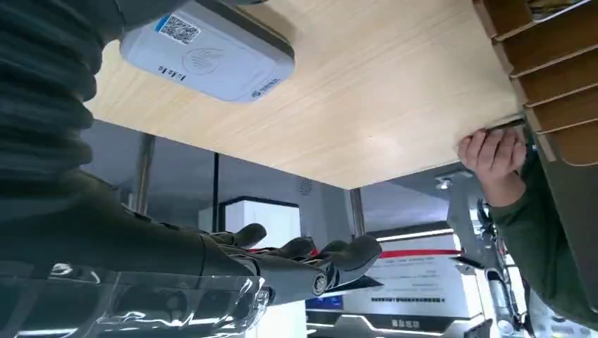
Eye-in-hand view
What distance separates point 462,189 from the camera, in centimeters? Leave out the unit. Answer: 320.6
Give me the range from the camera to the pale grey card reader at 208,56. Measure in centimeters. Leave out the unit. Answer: 23.3
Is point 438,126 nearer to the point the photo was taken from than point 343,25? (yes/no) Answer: No.
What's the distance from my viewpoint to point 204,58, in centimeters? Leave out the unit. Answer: 23.3
